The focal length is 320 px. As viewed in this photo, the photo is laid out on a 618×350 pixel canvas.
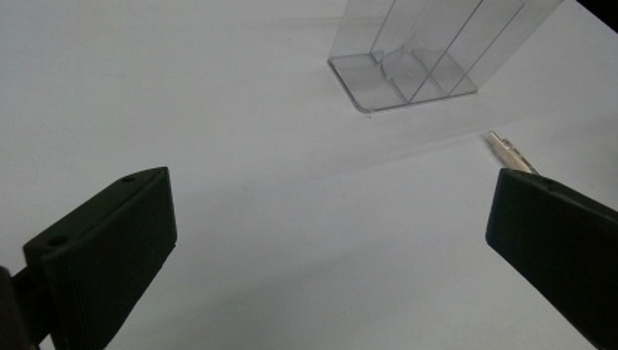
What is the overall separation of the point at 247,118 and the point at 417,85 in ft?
0.387

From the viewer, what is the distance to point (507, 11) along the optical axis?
0.192m

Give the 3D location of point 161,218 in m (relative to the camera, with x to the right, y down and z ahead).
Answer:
(-0.037, 0.011, 0.081)

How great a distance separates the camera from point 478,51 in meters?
0.219

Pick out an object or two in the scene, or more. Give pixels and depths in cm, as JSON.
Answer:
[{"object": "box", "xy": [419, 48], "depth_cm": 18.6}]

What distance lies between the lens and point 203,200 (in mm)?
163

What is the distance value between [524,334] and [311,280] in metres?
0.118

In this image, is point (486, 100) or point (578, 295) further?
point (486, 100)

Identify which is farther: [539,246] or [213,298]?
[213,298]

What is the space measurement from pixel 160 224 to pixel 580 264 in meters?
0.097

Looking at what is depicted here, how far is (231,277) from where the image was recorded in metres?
0.147

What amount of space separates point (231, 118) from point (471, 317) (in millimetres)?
172

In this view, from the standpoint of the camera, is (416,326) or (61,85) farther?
(61,85)

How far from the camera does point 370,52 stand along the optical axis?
20.8 cm

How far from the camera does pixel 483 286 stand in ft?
0.581

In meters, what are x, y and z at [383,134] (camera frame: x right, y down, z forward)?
(0.051, -0.027, 0.221)

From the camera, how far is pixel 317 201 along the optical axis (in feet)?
0.590

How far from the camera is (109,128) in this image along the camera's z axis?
17.1cm
